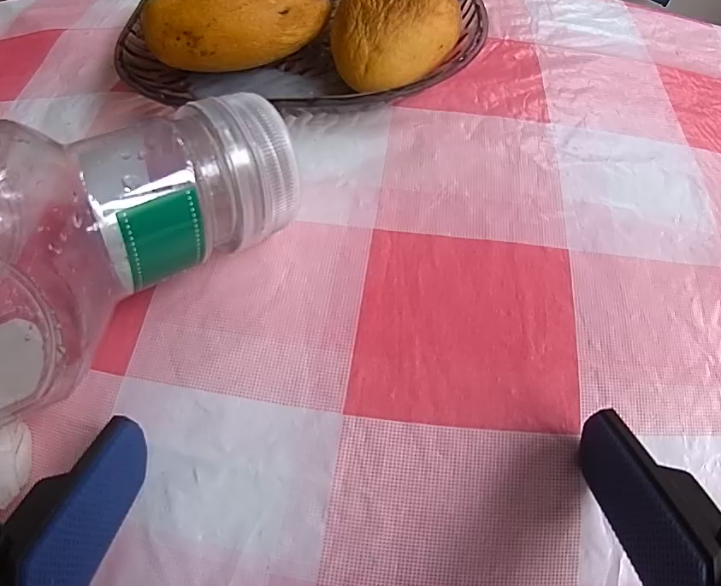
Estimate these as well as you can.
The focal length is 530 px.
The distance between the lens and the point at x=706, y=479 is 9.5 centimeters.
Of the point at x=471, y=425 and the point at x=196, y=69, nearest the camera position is the point at x=471, y=425.
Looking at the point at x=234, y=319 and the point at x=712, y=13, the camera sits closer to the point at x=234, y=319.
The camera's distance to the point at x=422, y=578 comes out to 9.0 centimeters.
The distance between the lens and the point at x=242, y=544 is 9.5 centimeters.
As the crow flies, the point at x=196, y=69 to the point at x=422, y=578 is 16.8 centimeters.
